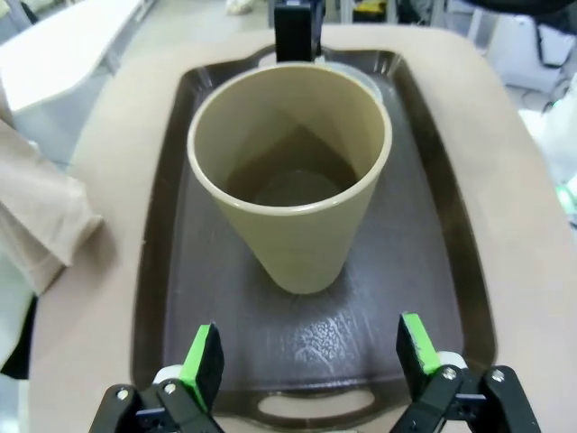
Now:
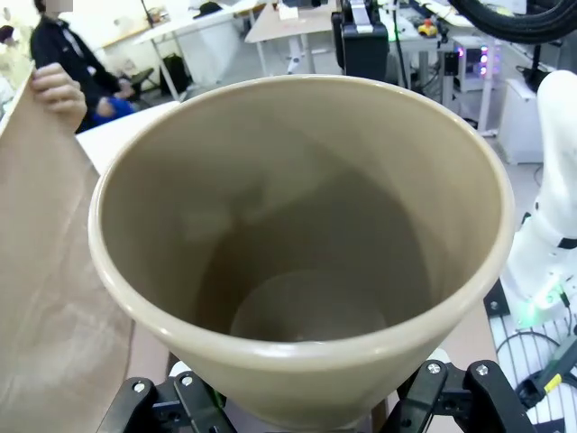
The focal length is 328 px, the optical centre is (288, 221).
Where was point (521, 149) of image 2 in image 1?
[509, 72]
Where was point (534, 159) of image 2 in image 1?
[522, 83]
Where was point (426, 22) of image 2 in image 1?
out of view
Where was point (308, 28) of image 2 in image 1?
out of view
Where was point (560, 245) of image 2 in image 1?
out of view
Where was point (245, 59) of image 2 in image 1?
out of view
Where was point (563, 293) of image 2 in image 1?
out of view
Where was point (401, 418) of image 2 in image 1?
on the gripper
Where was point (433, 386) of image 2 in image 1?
on the gripper
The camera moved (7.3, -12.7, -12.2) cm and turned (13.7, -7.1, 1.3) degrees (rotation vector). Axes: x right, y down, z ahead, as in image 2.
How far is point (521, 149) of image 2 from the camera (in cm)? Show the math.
Match in image 1: (509, 72)
Lens distortion: too large to triangulate
Estimated depth ≈ 169.3 cm
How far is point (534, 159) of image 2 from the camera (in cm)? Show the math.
Match in image 1: (522, 83)
Lens distortion: too large to triangulate
Estimated depth ≈ 173.4 cm
